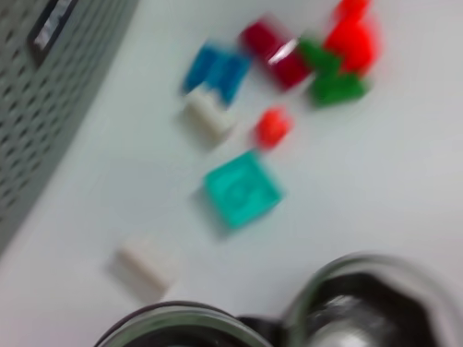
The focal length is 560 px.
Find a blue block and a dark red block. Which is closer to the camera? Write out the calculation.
Blue block: pixel (243, 192), depth ≈ 30.4 cm
Dark red block: pixel (265, 38), depth ≈ 35.3 cm
Depths: 30.4 < 35.3
Closer: blue block
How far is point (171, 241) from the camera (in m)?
0.298
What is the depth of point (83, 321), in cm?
27.5
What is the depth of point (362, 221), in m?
0.308
